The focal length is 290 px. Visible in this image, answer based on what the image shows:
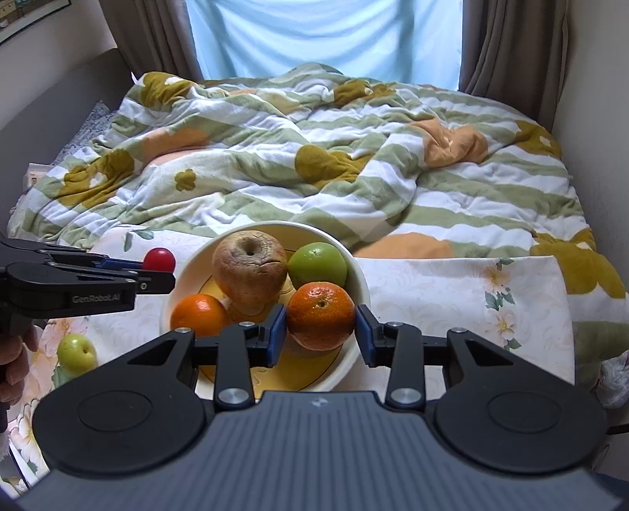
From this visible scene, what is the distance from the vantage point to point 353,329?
131 mm

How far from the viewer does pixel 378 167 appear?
593 mm

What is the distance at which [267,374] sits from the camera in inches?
9.21

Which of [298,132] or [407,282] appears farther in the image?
[298,132]

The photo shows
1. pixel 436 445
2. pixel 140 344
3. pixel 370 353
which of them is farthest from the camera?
pixel 140 344

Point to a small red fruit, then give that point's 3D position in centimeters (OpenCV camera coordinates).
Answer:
[159, 259], at (-13.1, 1.4, 21.7)

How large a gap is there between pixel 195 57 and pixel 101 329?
1.391 m

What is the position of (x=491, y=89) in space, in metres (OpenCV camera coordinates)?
(0.723, -0.635, 0.941)

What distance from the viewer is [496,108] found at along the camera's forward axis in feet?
2.749

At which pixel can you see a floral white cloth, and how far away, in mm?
(451,295), 270 mm

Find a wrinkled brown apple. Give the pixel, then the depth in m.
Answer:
(249, 269), 0.237 m

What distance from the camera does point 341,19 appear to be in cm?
102.2

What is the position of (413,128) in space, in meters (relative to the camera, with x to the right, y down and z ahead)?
(0.248, -0.293, 0.694)

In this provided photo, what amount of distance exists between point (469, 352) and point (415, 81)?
4.630 feet

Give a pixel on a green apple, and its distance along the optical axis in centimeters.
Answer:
[317, 264], 24.8 centimeters

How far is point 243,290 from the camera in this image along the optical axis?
0.238 meters

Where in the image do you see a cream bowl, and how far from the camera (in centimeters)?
(357,275), 25.4 centimeters

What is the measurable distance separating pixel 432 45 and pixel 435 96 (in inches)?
14.85

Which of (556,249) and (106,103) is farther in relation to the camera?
(106,103)

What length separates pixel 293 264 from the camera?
0.255 metres

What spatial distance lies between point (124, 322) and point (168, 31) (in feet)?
4.553

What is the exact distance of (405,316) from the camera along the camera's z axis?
26.1 centimetres

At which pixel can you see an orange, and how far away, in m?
[198, 314], 0.228 m
